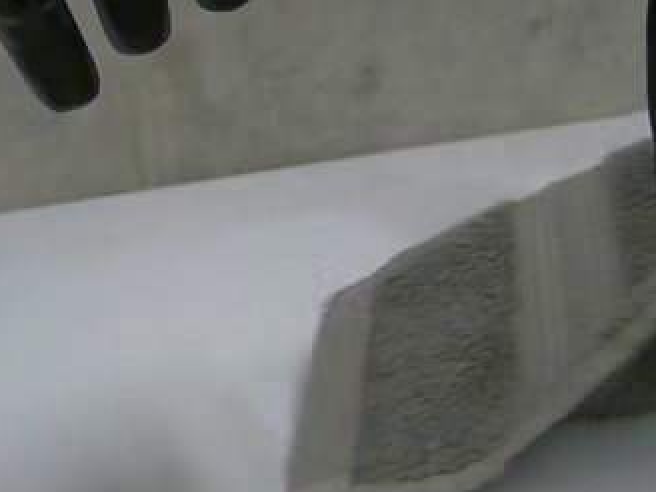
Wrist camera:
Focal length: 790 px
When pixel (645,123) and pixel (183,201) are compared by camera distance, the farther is pixel (645,123).
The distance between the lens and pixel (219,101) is 676 millimeters.
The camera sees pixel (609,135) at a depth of 822 millimeters.
